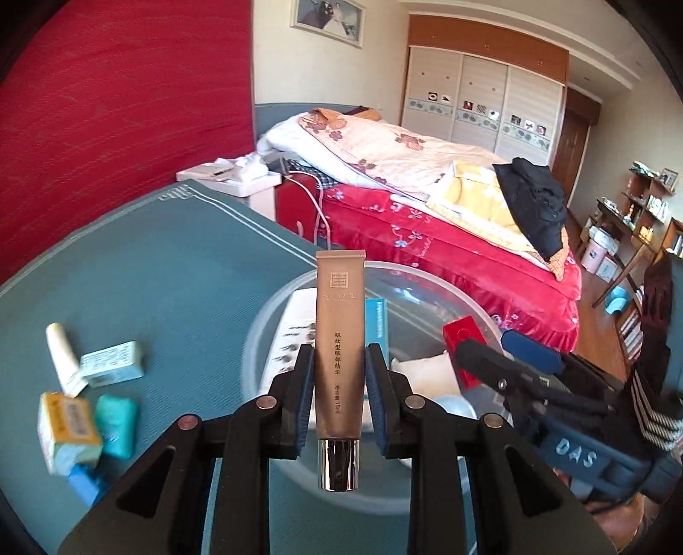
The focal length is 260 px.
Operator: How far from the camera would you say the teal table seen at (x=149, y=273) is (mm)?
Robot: 281 mm
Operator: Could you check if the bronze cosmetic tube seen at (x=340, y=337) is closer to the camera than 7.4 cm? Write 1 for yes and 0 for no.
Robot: 0
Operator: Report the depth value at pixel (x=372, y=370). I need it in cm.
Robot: 9.7 cm
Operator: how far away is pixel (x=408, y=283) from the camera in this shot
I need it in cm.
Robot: 27.7 cm
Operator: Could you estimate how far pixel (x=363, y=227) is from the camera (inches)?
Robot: 53.1 in
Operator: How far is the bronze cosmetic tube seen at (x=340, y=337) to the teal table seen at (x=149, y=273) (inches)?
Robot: 11.8 in
